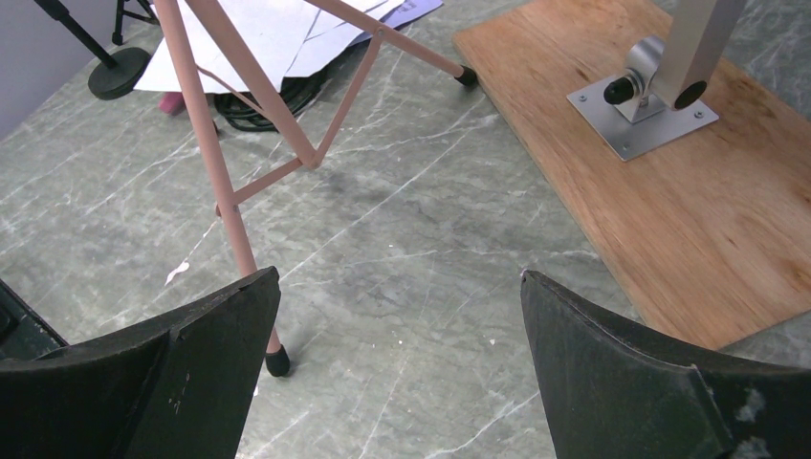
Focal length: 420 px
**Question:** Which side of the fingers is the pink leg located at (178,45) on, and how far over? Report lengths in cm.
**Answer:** 14.4 cm left.

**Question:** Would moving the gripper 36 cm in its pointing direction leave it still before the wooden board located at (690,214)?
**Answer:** No.

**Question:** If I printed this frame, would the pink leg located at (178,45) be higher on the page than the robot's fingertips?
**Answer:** Yes.

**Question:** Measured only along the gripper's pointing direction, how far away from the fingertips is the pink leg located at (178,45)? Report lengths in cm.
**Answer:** 17.5 cm.

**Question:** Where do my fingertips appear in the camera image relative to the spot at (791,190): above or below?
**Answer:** Below.

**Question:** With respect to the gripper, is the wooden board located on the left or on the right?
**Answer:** Right.

